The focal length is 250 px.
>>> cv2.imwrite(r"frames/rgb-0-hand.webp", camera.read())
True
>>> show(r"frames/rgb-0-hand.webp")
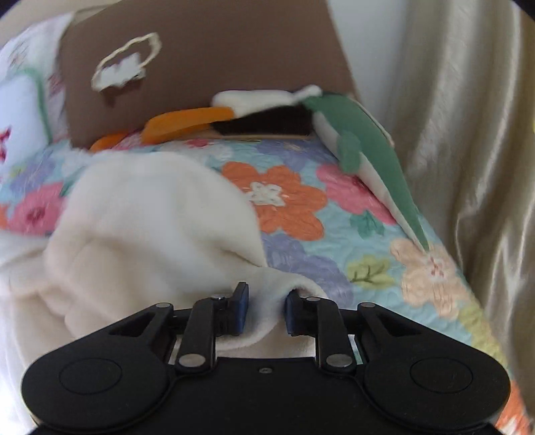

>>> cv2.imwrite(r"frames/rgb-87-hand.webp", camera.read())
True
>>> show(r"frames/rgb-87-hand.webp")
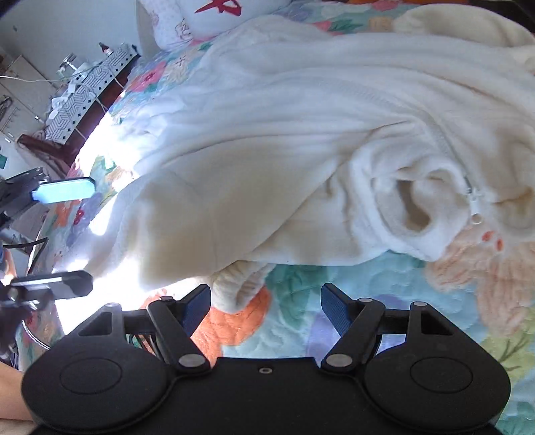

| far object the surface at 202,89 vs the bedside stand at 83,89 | the bedside stand at 83,89 |
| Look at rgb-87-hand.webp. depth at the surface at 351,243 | 16.3 cm |
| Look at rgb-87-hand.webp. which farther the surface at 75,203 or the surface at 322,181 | the surface at 75,203 |
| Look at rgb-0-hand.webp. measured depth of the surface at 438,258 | 30.2 cm |
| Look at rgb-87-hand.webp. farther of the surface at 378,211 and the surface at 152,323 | the surface at 378,211 |
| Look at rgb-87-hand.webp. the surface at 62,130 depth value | 88.3 cm |
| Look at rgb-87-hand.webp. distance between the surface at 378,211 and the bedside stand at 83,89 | 148.3 cm |
